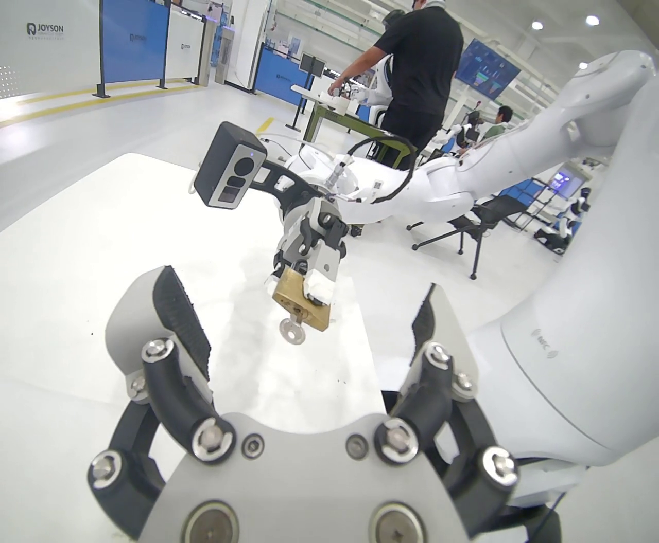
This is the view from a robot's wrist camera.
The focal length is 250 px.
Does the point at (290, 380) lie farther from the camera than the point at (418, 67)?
No
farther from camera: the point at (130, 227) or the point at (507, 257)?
The point at (507, 257)
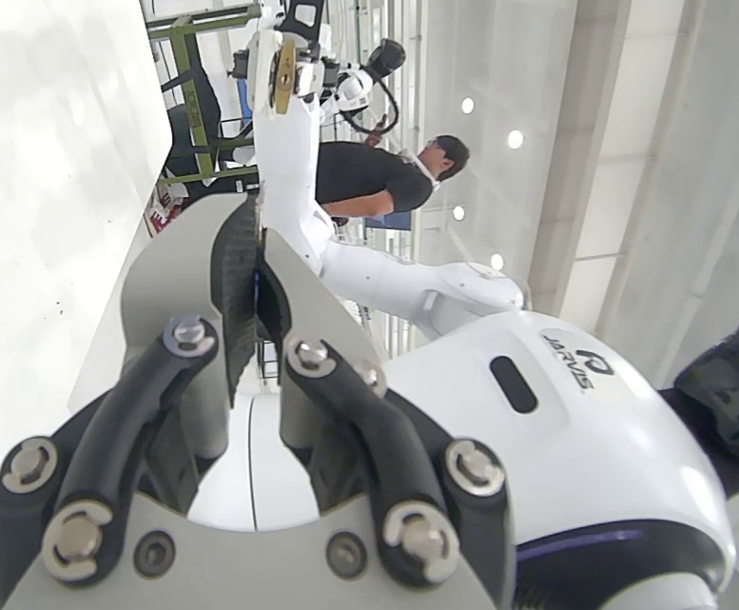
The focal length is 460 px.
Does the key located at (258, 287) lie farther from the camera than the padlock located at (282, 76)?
No
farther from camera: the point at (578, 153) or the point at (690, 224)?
The point at (578, 153)
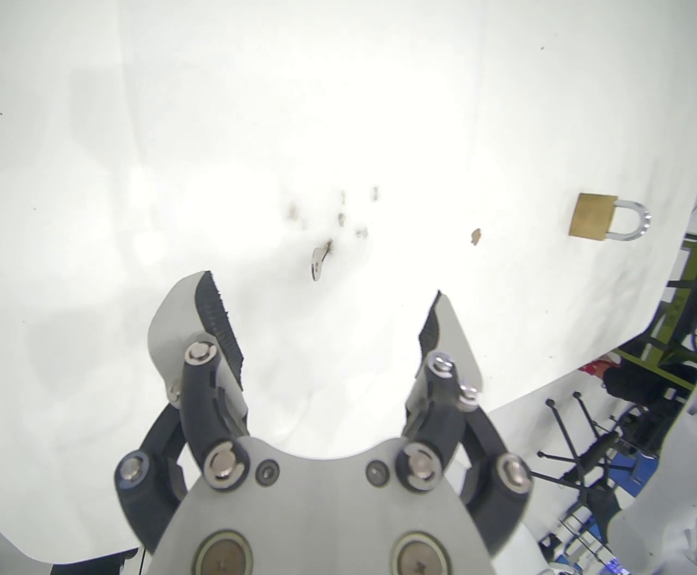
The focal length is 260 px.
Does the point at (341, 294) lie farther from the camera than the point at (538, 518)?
No
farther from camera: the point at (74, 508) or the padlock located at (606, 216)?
The padlock located at (606, 216)
